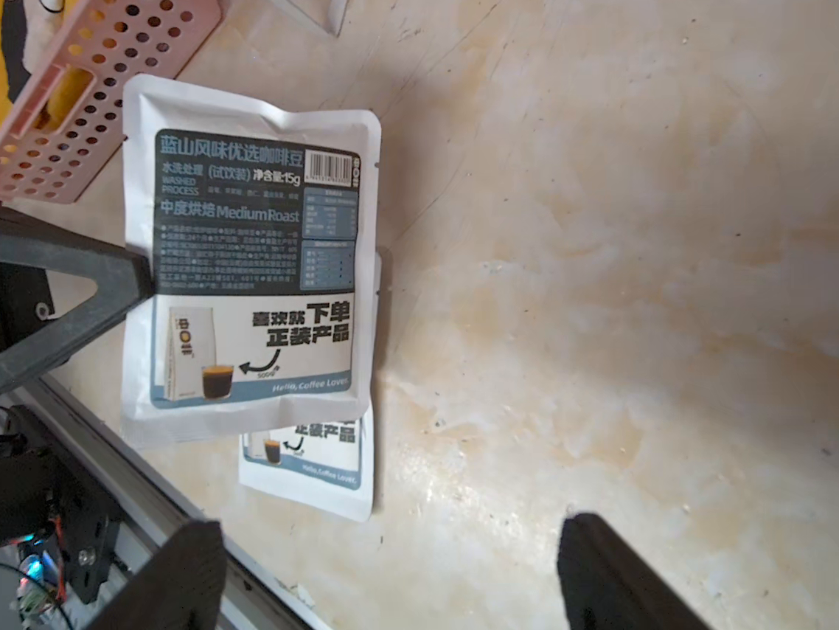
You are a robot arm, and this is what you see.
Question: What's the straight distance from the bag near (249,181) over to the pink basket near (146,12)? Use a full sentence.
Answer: The actual distance between the bag near (249,181) and the pink basket near (146,12) is close to 8.6 in.

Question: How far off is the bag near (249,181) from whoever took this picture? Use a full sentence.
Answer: The camera is separated from the bag near (249,181) by 7.4 in.

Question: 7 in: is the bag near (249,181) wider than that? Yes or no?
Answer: no

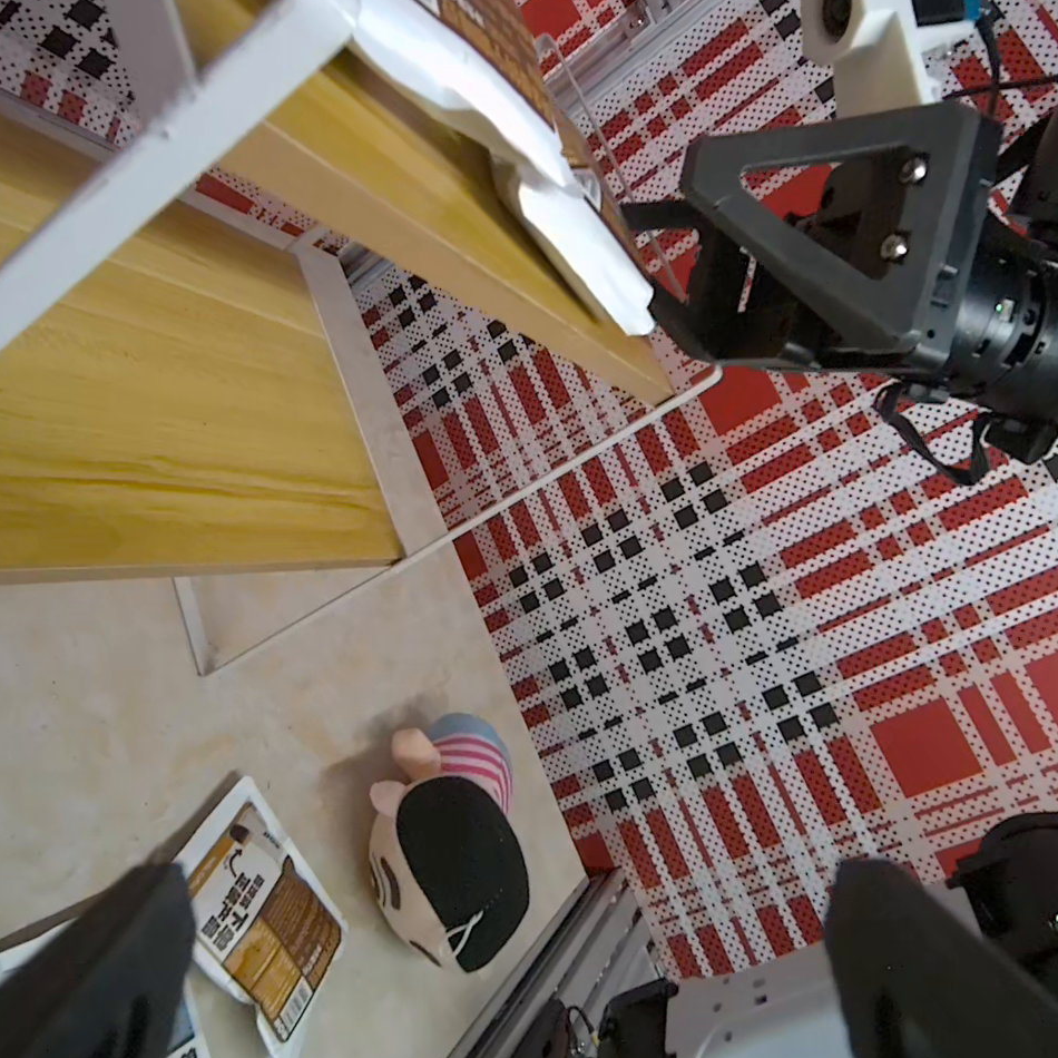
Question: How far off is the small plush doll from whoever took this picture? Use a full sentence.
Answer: The camera is separated from the small plush doll by 18.7 in.

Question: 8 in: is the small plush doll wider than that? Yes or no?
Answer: no

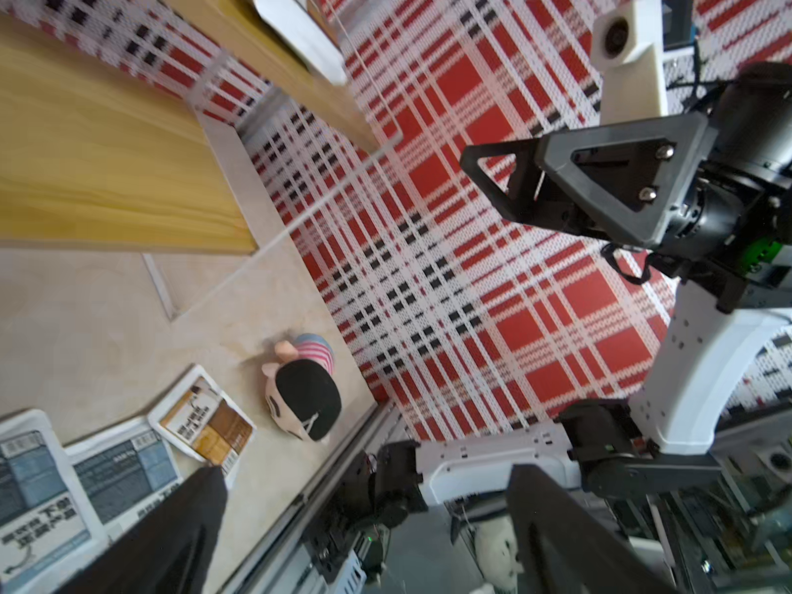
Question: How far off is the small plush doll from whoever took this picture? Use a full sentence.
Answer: The camera is separated from the small plush doll by 17.9 in.

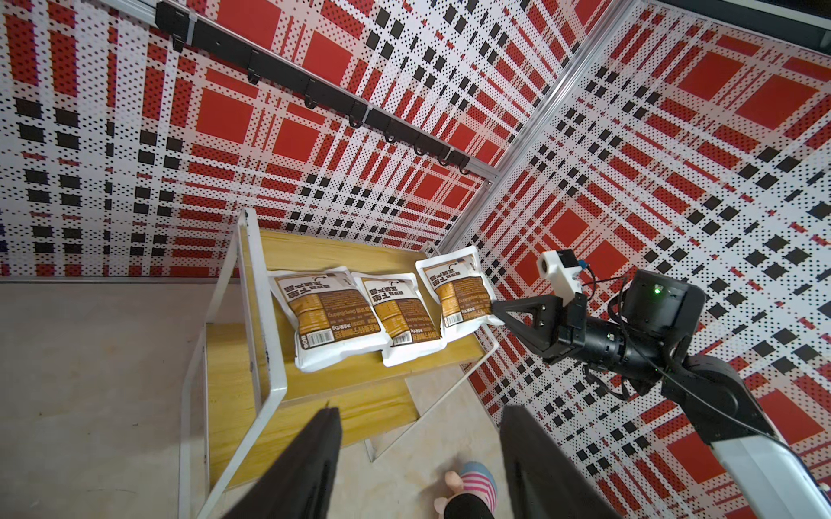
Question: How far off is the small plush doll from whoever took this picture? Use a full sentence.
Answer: The camera is separated from the small plush doll by 22.2 in.

